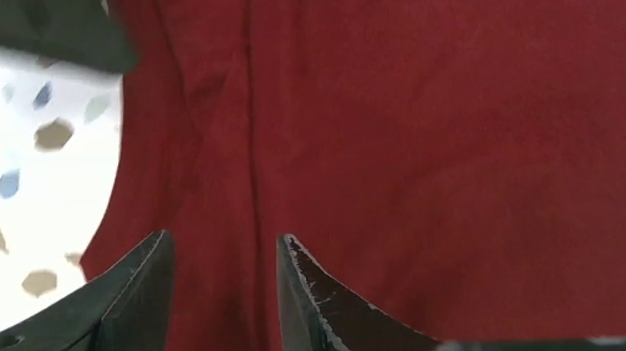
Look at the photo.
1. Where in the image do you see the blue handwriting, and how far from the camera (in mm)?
I can't find the blue handwriting in this picture.
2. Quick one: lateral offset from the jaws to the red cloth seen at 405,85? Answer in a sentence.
The sideways correction needed to align the end effector with the red cloth seen at 405,85 is 76 mm to the right.
